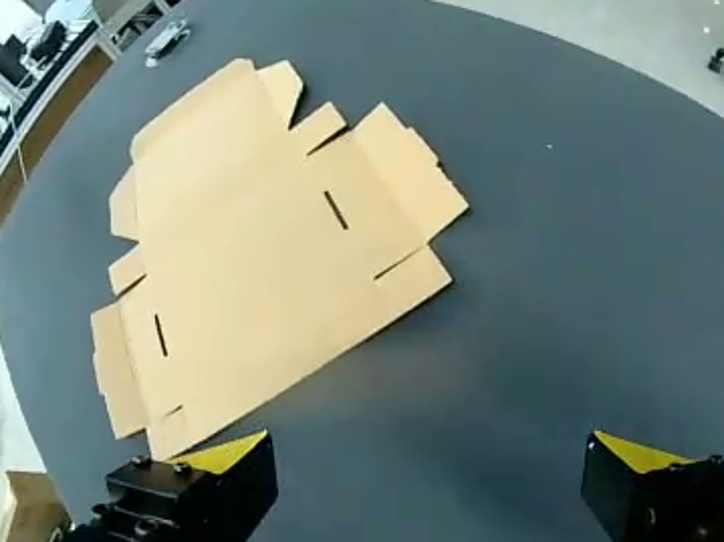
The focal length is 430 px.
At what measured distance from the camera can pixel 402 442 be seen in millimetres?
255

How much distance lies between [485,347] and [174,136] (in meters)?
0.422

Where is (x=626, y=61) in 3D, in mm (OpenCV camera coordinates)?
(884, -763, 1148)

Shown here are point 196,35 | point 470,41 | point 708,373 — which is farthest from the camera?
point 196,35

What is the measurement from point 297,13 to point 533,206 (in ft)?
1.381

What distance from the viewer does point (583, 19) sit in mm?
1275

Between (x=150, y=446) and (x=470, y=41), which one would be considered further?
(x=470, y=41)

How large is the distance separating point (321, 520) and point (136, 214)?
0.367 metres

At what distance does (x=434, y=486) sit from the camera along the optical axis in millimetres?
238

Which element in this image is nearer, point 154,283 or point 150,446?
point 150,446

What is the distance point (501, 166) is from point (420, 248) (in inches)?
3.59

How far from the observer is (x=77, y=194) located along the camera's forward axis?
1.657ft

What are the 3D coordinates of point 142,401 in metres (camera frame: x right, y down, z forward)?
(-0.203, 0.112, 0.335)

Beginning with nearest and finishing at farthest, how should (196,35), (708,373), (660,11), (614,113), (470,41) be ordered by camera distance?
1. (708,373)
2. (614,113)
3. (470,41)
4. (196,35)
5. (660,11)

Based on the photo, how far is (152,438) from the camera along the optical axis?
1.044ft

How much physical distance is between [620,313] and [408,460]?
6.62 inches

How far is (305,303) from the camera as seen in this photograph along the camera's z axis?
314mm

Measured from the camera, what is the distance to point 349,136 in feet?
1.192

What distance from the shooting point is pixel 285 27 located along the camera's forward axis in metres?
0.482

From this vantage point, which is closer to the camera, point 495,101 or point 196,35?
point 495,101

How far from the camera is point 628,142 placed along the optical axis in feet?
0.919

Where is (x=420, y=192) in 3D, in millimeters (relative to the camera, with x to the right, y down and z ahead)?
(43, -60, 317)

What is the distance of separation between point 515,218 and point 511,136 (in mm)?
77
